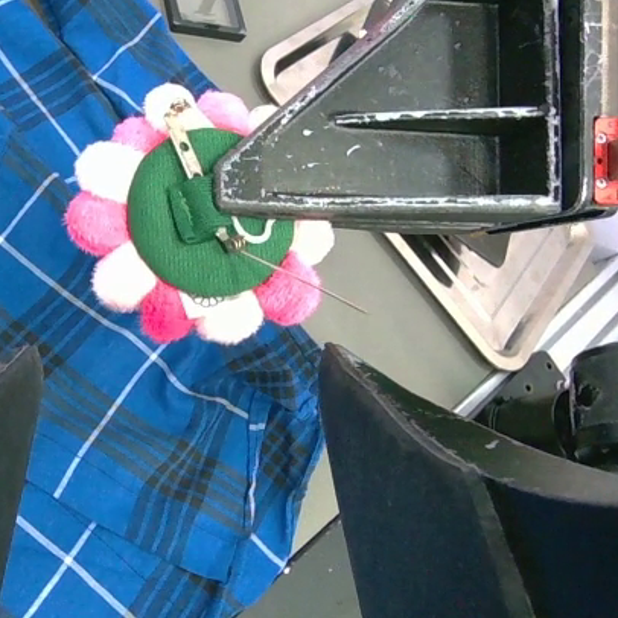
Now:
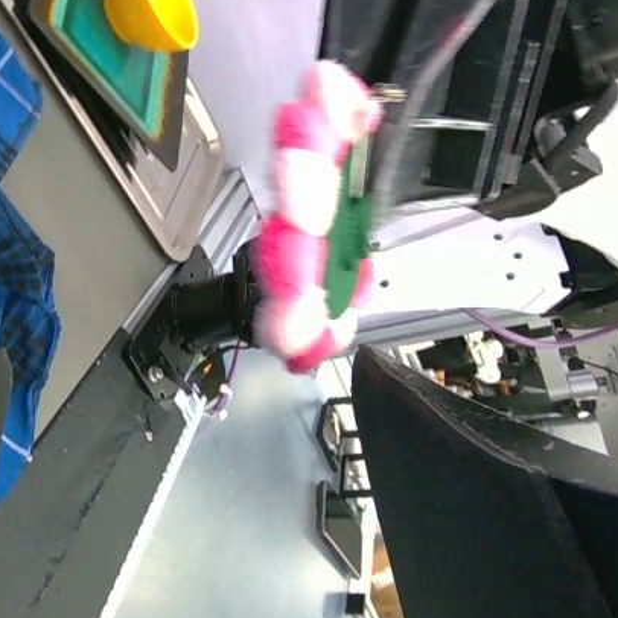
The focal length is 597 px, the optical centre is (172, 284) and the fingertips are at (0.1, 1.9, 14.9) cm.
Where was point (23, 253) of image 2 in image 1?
[276, 362]
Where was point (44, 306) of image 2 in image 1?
[299, 415]
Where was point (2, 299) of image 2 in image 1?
[267, 404]
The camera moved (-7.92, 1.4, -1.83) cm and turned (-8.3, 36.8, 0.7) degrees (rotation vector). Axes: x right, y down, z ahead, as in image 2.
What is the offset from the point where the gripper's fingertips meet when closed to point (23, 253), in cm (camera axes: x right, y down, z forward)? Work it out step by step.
In image 1: (276, 362)
Lens distortion: small
With the camera's turn undone = (276, 362) rotated by (8.3, -36.8, -0.7) degrees = (-130, 277)
Disparity in x = -130 - 23 = -153 px
Pixels from centre = -130 - 172 = -302 px
Depth = (focal length · move right - pixels from centre · move ahead) / disparity = (597 · (-7.92) - (-302) · (-1.83)) / (-153) = (-4728.24 - 552.66) / (-153) = -5280.9 / (-153) = 34.5 cm
Right of the camera = (x - centre x) · depth / focal length = (23 - 172) · 34.5 / 597 = -8.6 cm
Down from the camera = (y - centre y) · depth / focal length = (253 - 284) · 34.5 / 597 = -1.8 cm
From the fingertips = (right, down, depth) - fingertips = (-8.6, -1.8, 34.5) - (0.1, 1.9, 14.9) = (-8.7, -3.7, 19.6) cm
Between the fingers? no
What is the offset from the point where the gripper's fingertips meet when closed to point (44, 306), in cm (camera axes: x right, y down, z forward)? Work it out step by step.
In image 1: (299, 415)
Lens distortion: small
With the camera's turn undone = (299, 415) rotated by (8.3, -36.8, -0.7) degrees = (-102, 331)
Disparity in x = -102 - 44 = -146 px
Pixels from centre = -102 - 172 = -274 px
Depth = (focal length · move right - pixels from centre · move ahead) / disparity = (597 · (-7.92) - (-274) · (-1.83)) / (-146) = (-4728.24 - 501.42) / (-146) = -5229.66 / (-146) = 35.8 cm
Right of the camera = (x - centre x) · depth / focal length = (44 - 172) · 35.8 / 597 = -7.7 cm
Down from the camera = (y - centre y) · depth / focal length = (306 - 284) · 35.8 / 597 = 1.3 cm
From the fingertips = (right, down, depth) - fingertips = (-7.7, 1.3, 35.8) - (0.1, 1.9, 14.9) = (-7.8, -0.6, 20.9) cm
Between the fingers? no
